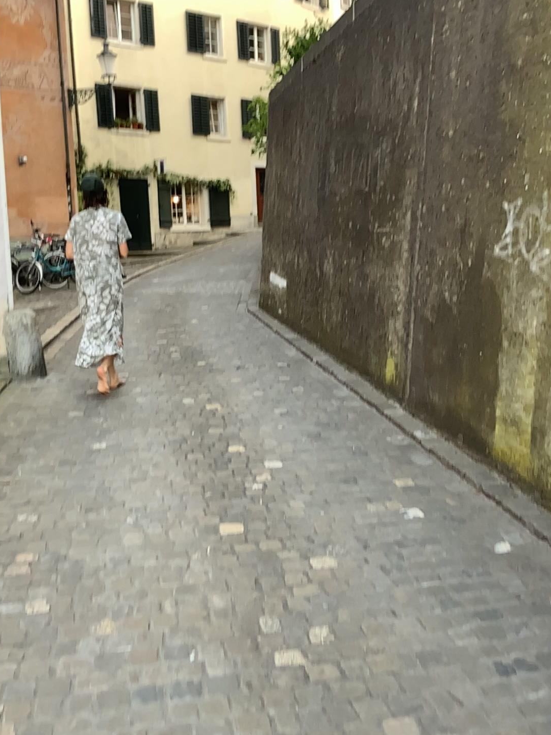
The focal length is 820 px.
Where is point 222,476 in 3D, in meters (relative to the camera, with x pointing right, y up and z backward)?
(-0.28, -0.57, -4.34)

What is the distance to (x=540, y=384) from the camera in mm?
3820

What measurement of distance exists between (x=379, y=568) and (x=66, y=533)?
53.4 inches

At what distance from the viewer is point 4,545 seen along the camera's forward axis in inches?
137

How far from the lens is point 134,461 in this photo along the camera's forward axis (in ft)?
15.0

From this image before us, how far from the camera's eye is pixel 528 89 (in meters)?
3.96

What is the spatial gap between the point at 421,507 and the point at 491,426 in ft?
2.32

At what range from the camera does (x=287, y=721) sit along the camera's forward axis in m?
2.36

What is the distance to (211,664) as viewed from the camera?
8.65 ft

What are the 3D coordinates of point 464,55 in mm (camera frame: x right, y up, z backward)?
(1103, 1824, -4693)

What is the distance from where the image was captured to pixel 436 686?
8.25 ft

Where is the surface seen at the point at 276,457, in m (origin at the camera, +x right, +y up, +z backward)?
(0.01, -0.50, -4.65)

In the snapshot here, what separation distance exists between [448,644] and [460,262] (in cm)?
256

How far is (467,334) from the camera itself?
15.2 feet

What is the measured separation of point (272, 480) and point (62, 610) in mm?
1541

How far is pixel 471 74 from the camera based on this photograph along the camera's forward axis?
4.59 meters
